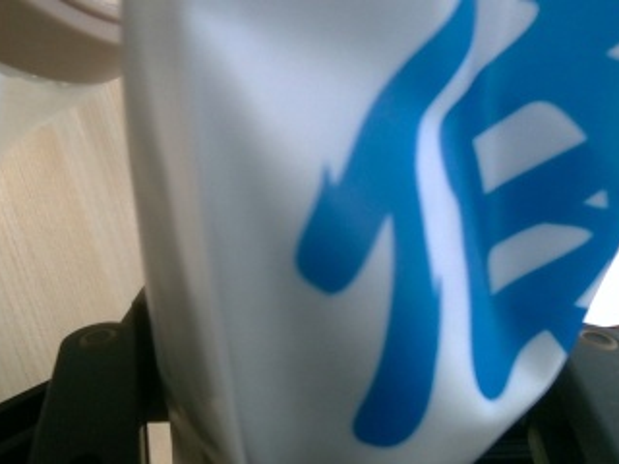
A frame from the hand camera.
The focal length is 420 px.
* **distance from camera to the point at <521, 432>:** 0.07 m.
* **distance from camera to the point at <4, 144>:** 0.14 m.
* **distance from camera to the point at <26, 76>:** 0.08 m.
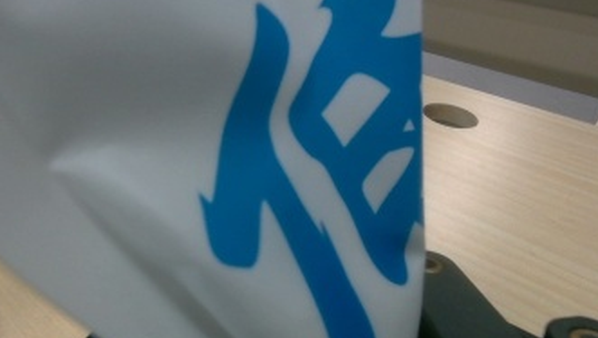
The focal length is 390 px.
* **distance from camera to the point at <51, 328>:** 0.16 m.
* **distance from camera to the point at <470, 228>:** 0.23 m.
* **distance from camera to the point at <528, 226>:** 0.23 m.
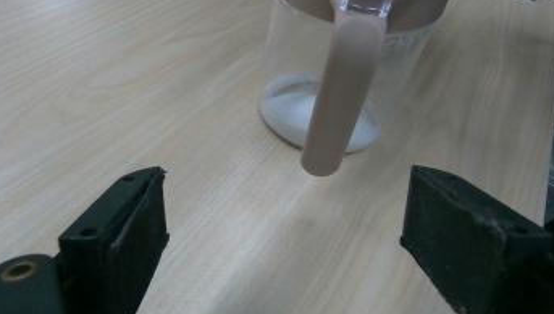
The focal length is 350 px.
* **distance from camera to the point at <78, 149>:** 0.18 m.
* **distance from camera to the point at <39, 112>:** 0.20 m.
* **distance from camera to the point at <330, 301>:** 0.15 m.
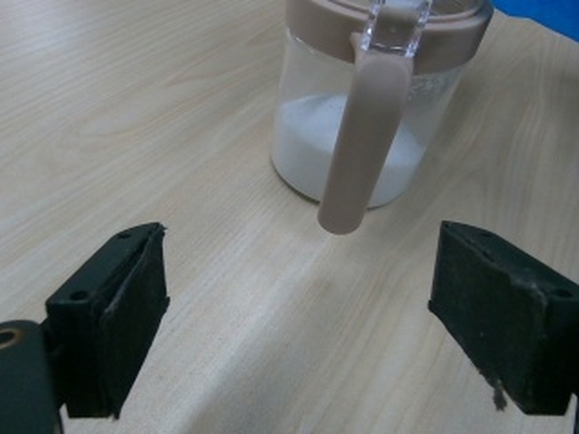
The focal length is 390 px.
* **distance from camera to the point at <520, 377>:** 0.07 m.
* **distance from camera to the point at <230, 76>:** 0.28 m.
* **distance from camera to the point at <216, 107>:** 0.25 m.
